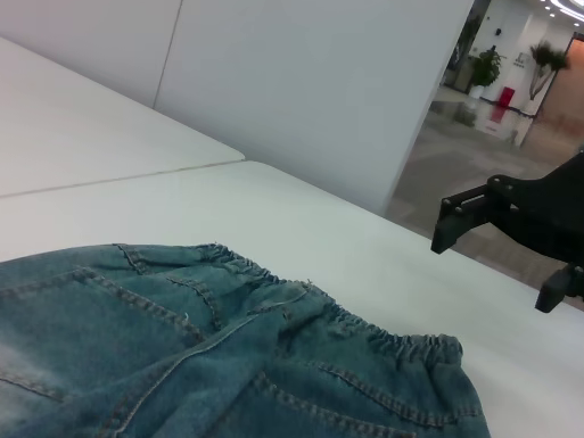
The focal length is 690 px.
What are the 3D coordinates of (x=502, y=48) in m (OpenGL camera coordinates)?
(1.442, 1.171, -4.839)

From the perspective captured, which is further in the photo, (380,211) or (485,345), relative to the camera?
(380,211)

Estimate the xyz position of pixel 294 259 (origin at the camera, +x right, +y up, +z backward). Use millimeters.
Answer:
(2, -40, -671)

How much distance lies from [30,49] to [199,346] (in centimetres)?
89.4

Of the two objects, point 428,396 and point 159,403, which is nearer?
point 159,403

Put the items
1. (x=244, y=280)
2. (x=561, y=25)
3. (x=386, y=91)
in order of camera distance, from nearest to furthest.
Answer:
1. (x=244, y=280)
2. (x=386, y=91)
3. (x=561, y=25)

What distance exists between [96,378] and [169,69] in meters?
0.761

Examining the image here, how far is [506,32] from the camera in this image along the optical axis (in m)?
4.808

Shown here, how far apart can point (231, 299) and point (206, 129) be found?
60.2 cm

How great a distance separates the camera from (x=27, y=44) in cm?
115.3

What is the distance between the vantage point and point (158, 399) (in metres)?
0.355

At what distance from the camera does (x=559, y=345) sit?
69.2 centimetres

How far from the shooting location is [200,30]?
1.032 metres

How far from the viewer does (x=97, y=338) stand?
410mm

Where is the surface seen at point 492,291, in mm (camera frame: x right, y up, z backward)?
(223, -82, -777)

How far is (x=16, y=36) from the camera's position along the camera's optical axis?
1157mm

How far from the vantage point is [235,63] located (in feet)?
3.349

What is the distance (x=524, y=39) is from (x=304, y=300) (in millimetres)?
4741

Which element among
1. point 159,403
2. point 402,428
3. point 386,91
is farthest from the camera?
point 386,91

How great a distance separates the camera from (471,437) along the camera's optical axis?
435mm

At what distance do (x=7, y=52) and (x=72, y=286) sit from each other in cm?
74.9

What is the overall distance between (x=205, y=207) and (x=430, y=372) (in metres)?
0.324

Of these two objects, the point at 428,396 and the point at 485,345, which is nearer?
the point at 428,396
